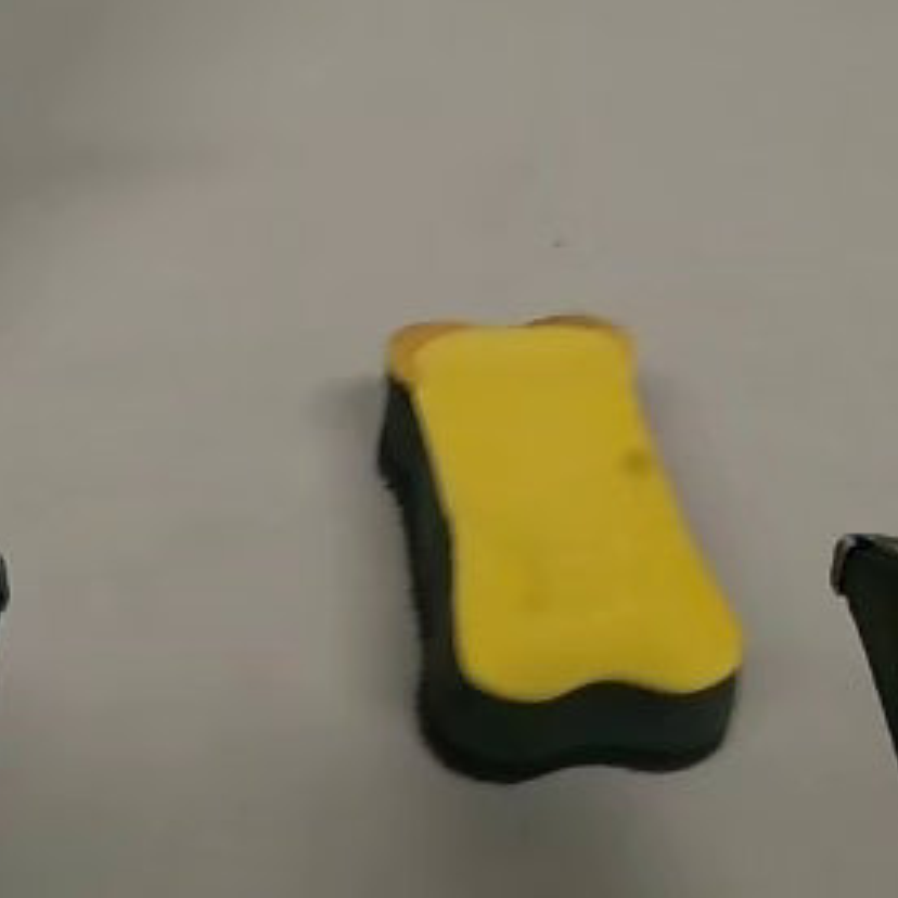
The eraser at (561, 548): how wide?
36 mm.
